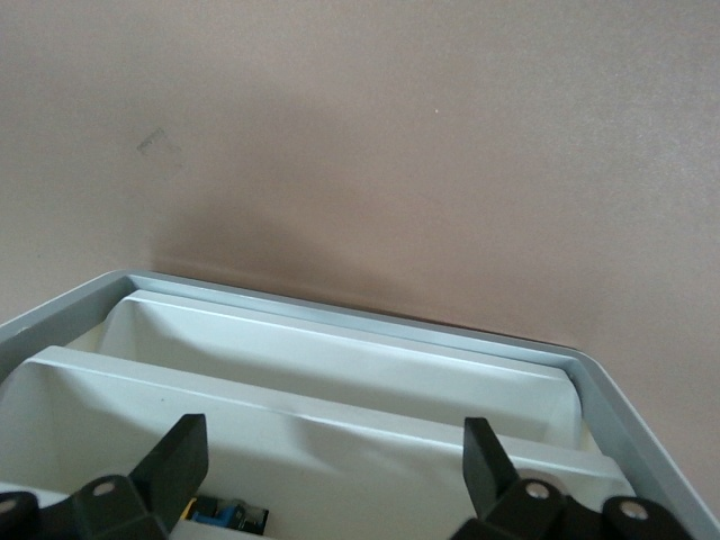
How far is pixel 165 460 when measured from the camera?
11.8 centimetres

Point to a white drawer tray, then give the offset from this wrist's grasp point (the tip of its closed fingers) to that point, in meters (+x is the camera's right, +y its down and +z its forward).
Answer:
(338, 433), offset (0.000, 0.003, 0.014)

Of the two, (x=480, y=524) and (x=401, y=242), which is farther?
(x=401, y=242)

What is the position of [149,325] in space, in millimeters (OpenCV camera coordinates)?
(-122, 29, 247)

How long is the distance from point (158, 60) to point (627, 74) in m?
0.229

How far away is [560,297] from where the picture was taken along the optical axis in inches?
9.35

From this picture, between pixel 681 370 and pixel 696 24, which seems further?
pixel 681 370

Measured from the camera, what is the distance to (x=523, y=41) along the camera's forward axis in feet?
0.649

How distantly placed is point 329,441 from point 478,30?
0.637ft

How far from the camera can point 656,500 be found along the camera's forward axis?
150mm

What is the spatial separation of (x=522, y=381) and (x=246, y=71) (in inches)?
8.49

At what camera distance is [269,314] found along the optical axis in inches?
9.63

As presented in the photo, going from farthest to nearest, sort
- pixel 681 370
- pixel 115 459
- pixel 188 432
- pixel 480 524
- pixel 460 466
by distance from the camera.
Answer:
pixel 681 370 → pixel 115 459 → pixel 460 466 → pixel 188 432 → pixel 480 524

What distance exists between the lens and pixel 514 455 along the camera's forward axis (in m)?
0.168

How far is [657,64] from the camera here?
193 mm

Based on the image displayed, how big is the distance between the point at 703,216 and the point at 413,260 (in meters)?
0.144

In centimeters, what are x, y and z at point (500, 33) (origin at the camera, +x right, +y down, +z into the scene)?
(6.2, -11.1, 19.8)

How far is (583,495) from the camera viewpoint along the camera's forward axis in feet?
0.551
